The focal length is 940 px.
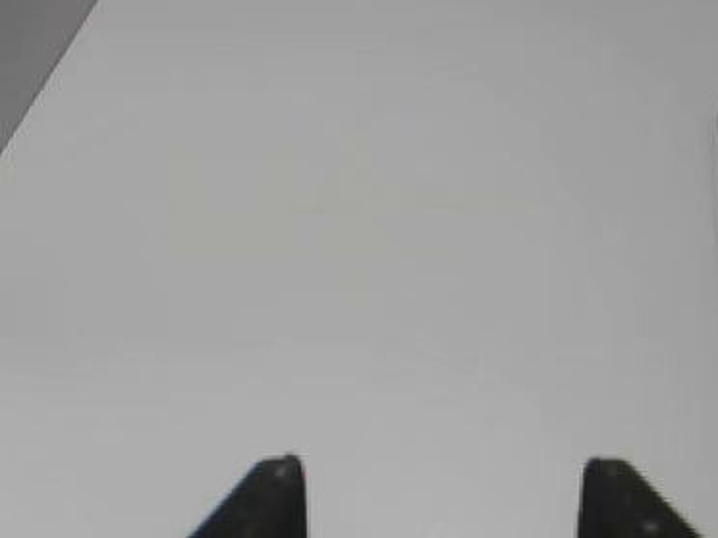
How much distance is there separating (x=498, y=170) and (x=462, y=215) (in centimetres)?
3.7

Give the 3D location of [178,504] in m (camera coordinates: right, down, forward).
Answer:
(-0.073, 0.095, 0.389)

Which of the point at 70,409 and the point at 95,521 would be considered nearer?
the point at 95,521

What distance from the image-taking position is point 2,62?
556mm

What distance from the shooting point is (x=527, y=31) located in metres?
0.568

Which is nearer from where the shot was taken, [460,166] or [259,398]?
[259,398]

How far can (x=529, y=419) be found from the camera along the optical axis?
1.280 ft

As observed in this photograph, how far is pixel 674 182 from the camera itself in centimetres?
46.9

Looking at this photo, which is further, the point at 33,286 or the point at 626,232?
the point at 33,286

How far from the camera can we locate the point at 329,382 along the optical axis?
0.417 m

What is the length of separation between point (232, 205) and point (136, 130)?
93 mm

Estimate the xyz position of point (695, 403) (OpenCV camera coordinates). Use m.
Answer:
(0.139, 0.056, 0.383)

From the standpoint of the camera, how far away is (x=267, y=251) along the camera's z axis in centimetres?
47.6

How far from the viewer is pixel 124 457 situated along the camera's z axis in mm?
407

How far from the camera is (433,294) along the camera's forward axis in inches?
17.42

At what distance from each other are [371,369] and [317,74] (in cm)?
22.1

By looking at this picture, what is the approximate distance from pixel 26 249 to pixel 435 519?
0.864 feet

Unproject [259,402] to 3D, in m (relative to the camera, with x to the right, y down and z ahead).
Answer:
(-0.043, 0.058, 0.416)

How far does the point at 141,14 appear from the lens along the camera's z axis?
63.5 cm

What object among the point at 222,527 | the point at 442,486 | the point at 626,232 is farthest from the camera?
the point at 626,232

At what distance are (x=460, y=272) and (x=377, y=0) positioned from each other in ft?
0.792

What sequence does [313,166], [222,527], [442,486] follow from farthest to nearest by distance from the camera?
[313,166]
[442,486]
[222,527]

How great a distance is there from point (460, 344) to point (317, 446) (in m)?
0.078
